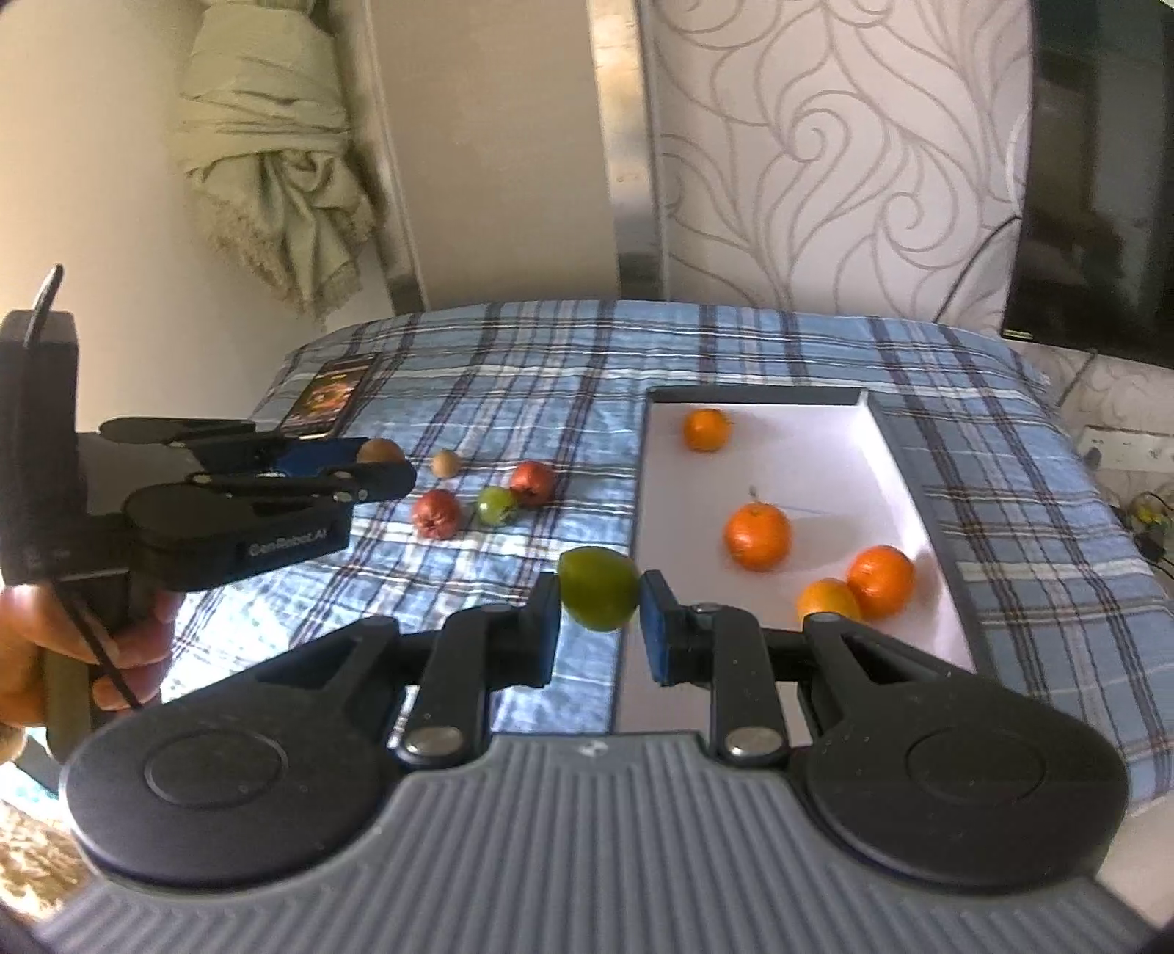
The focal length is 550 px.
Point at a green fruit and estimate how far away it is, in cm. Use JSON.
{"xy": [596, 577], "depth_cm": 14.6}
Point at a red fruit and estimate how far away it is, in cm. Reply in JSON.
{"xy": [438, 511], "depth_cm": 35.3}
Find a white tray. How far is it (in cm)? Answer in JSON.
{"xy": [817, 452], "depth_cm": 38.7}
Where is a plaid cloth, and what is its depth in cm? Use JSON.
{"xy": [552, 382], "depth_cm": 51.8}
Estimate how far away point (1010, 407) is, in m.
0.408
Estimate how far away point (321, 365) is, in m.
0.605
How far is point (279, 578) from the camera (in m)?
0.338
